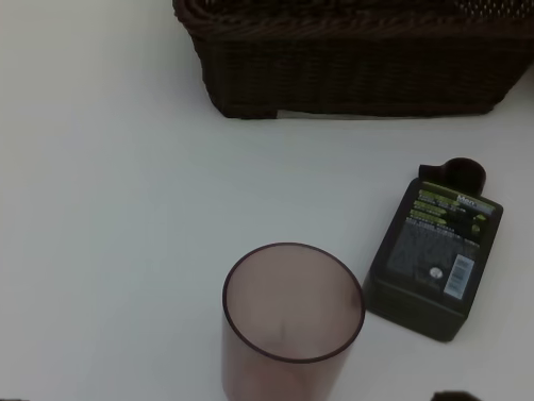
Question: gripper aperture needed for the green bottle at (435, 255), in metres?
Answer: About 0.061m

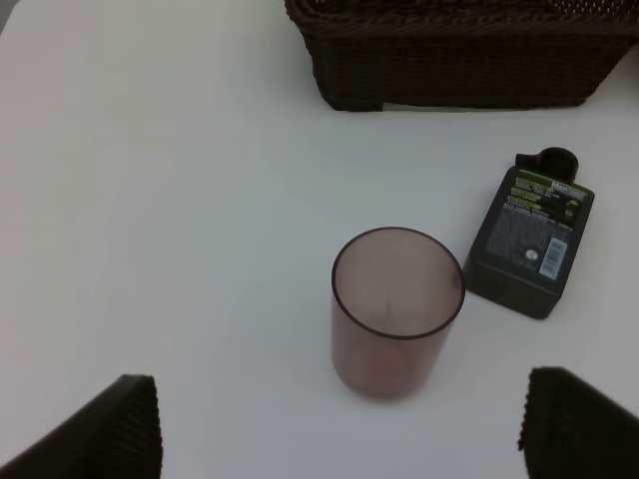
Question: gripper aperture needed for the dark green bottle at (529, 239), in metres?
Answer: About 0.061m

